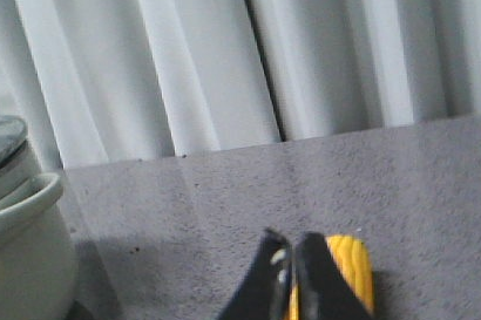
The approach-axis offset between the TCP and the yellow corn at <350, 253> is 0.211 m.
Measured left/right from the fingertips, the yellow corn at <350, 253> sits 0.040 m to the right.
